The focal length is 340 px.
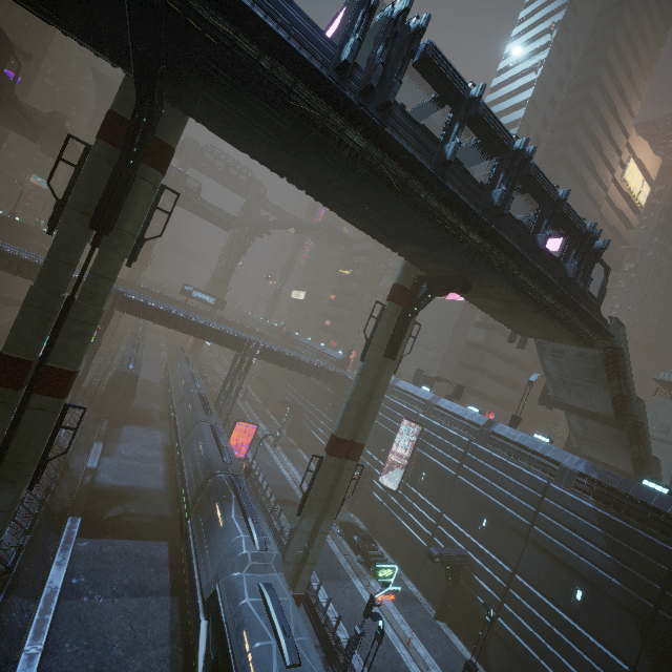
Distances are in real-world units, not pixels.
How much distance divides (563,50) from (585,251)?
51962 millimetres

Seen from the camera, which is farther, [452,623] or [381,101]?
[452,623]

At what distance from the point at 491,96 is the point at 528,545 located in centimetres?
6070

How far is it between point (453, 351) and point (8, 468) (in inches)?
1756

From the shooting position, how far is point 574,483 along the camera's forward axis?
802 inches

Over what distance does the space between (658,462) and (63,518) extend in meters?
41.7

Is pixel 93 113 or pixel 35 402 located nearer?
pixel 35 402

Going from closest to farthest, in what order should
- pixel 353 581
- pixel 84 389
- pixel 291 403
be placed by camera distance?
pixel 353 581 < pixel 84 389 < pixel 291 403

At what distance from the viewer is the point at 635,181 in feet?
181

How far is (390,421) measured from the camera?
3403cm

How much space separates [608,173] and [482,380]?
3750 centimetres

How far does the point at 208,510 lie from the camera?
61.5 feet

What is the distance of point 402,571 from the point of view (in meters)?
27.1

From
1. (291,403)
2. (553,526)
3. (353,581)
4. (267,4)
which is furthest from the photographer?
(291,403)

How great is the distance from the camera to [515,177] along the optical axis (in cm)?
1269

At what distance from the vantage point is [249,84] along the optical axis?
8.88 metres

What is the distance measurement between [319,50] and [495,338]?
42.0 meters

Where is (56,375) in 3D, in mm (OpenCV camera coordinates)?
(-9942, 1399, 11938)

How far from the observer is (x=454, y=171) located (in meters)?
11.8

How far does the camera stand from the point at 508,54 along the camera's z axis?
52906 millimetres

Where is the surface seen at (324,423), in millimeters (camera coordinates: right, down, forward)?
(-1431, 11383, 43625)

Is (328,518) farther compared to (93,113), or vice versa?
(93,113)

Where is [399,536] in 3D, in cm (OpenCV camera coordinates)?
(542, 1708, 2869)
